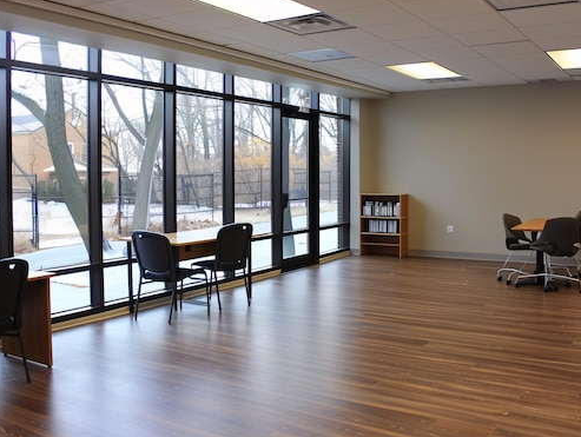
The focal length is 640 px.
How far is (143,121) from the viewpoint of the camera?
6902 millimetres

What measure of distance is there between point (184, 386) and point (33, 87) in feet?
10.5

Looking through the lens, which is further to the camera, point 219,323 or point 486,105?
point 486,105

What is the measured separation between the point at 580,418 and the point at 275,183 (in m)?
5.82

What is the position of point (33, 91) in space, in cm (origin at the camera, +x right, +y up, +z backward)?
(-234, 116, -578)

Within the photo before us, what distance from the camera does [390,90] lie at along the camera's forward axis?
1014cm

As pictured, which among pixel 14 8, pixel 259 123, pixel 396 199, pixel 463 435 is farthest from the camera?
pixel 396 199

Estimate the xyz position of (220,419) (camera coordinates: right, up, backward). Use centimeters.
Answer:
(-41, -119, -378)

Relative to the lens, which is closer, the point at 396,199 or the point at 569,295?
the point at 569,295

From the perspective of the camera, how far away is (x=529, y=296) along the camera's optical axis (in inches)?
286

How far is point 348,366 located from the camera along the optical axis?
15.6ft

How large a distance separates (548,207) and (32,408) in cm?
790

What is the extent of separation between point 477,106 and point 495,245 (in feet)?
7.18

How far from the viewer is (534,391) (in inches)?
165

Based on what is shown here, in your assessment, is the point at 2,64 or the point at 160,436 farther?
the point at 2,64

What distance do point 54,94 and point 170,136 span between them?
1.48 metres

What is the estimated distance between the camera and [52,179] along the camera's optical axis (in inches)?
237

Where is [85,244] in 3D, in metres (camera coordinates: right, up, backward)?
(-2.04, -0.26, -6.33)

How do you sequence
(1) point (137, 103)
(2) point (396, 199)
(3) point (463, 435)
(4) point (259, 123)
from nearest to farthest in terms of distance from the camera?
(3) point (463, 435) < (1) point (137, 103) < (4) point (259, 123) < (2) point (396, 199)

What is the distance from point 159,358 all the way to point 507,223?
17.0 ft

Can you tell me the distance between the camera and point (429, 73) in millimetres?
8537

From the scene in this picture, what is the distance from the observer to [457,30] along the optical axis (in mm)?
5775

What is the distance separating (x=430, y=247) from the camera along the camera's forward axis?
10490 millimetres
